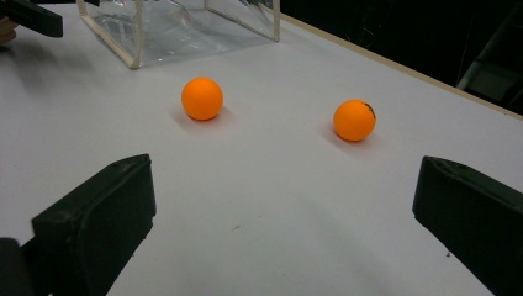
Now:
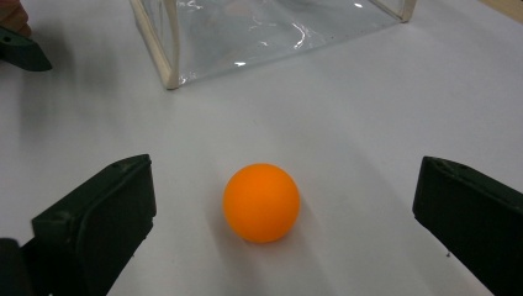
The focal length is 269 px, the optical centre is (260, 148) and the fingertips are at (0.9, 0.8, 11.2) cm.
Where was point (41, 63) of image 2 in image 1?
[57, 30]
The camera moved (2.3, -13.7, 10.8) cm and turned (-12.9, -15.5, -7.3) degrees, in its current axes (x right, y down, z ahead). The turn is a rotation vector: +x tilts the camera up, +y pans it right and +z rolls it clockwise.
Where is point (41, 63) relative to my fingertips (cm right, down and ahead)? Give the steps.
Same point in image 1: (57, 30)
Lens distortion: small
Corrected for the turn = (57, 30) rotated by (12.9, 15.5, 7.3) degrees = (154, -47)
Disparity in x = 154 − 41 = 113 px
Pixels from centre = 154 − 260 = -106 px
Depth = (focal length × move right − pixels from centre × move ahead) ÷ disparity = (269 × 2.3 − (-106) × 10.8) ÷ 113 = (618.7 − (-1144.8)) ÷ 113 = 1763.5 ÷ 113 = 15.6 cm
Right of the camera ≈ -12.9 cm
Down from the camera ≈ -5.0 cm
Offset = (right, down, depth) − fingertips = (-12.9, -5.0, 15.6) − (0.9, 0.8, 11.2) = (-13.8, -5.8, 4.4) cm
Between the fingers? no
